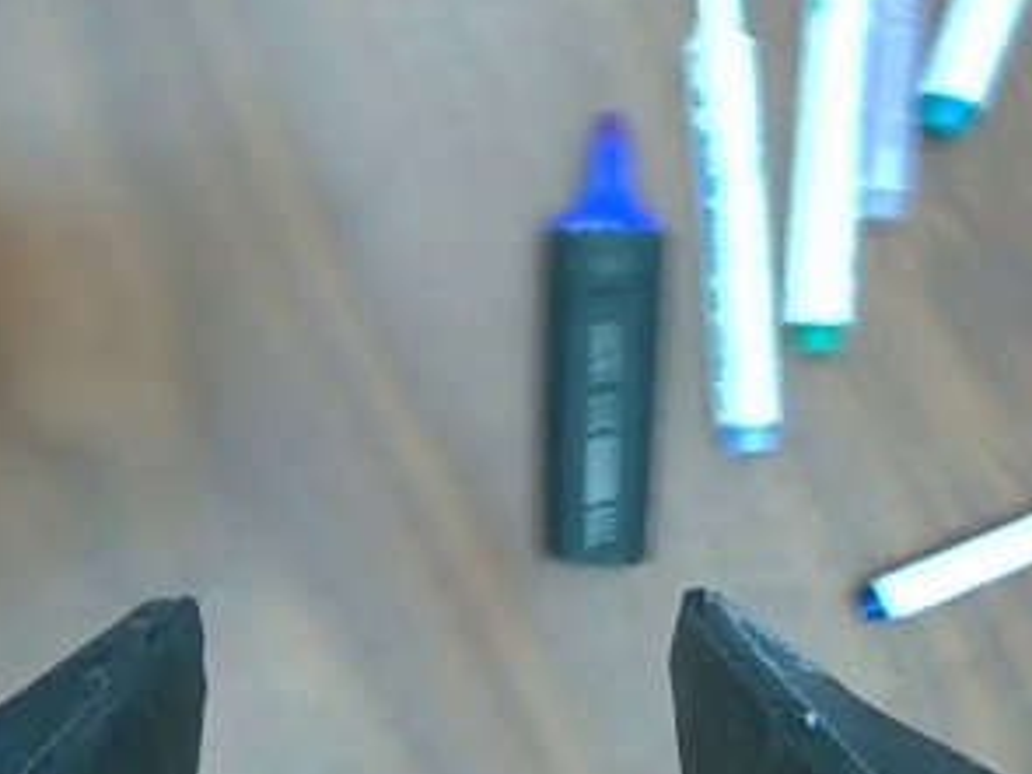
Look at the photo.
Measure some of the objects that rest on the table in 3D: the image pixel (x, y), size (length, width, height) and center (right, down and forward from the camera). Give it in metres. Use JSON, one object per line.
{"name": "black marker", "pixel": [606, 253], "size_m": [0.095, 0.023, 0.017], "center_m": [0.019, -0.010, 0.308]}

